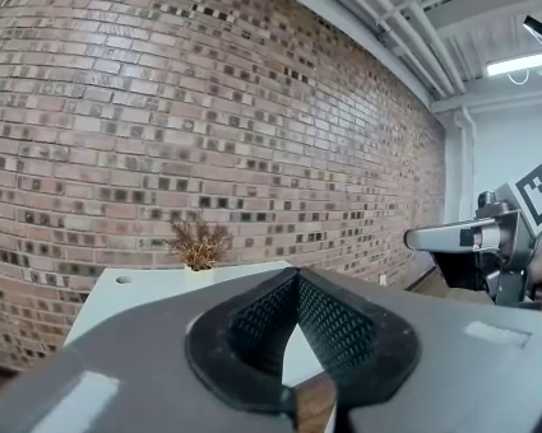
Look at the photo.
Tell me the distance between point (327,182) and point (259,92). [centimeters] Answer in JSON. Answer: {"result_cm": 62.6}
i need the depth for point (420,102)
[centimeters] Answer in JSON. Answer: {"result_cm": 166.0}
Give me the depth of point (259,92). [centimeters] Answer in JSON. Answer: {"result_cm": 79.9}
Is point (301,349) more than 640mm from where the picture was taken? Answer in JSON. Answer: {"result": false}
